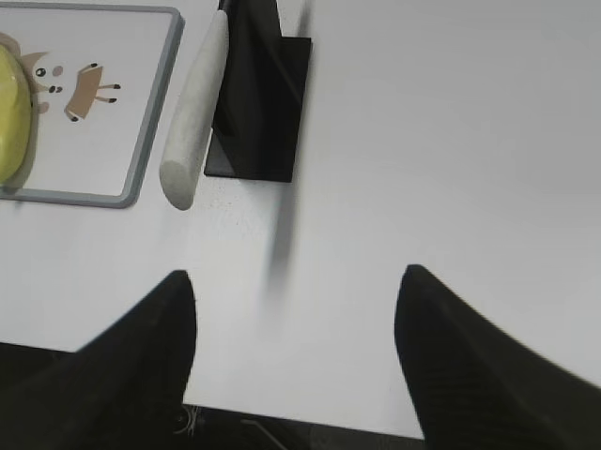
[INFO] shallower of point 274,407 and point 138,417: Point 138,417.
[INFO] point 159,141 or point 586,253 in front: Point 586,253.
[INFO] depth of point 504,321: 34.2cm.
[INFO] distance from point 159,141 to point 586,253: 36.8cm.
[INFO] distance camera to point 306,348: 34.6cm.
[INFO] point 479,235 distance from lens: 36.7cm.
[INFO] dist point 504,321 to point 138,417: 32.0cm.
